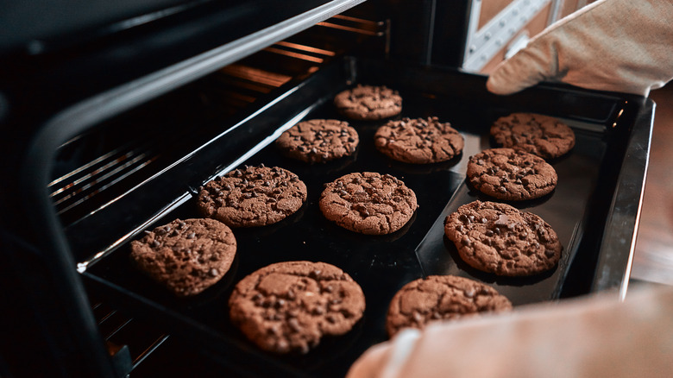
### what is distance of the spot at (448,266) to the camera
Measure in inches. Digits only.
17

### What is the distance between the camera and the spot at (120,223)? Measure in inches. Digits only.
17

### What's the distance to the cookie on tray at (296,305) from the camera position? Measure in inches. Digits only.
15

### Please give distance of the spot at (120,223) from the cookie on tray at (296,305). Measure in inches. Digits only.
6

